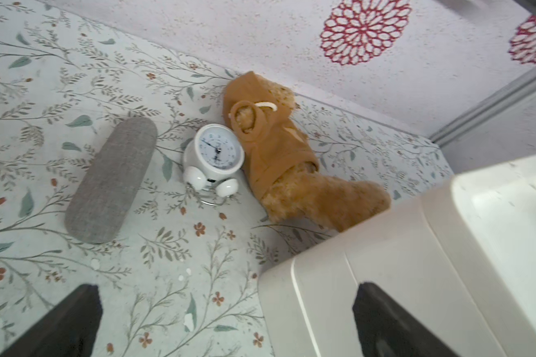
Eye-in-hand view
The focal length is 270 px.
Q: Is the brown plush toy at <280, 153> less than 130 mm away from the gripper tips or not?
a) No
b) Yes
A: a
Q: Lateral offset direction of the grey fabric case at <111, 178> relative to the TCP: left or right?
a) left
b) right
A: a
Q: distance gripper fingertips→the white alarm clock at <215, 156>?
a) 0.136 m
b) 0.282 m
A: b
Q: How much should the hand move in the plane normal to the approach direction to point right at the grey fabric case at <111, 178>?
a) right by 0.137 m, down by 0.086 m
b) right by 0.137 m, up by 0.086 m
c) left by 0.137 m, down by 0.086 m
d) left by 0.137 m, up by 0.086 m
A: c
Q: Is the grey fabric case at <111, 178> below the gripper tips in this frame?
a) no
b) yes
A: a
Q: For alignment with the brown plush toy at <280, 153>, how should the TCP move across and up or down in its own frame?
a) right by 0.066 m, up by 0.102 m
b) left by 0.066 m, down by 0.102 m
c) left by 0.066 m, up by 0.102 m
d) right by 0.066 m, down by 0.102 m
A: d
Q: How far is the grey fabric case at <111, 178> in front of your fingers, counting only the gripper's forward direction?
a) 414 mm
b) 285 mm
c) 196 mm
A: c
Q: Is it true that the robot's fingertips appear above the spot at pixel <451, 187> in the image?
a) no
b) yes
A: a
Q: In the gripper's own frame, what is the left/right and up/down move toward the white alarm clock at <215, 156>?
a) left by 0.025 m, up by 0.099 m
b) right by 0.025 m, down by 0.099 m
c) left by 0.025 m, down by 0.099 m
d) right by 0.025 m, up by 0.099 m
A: c
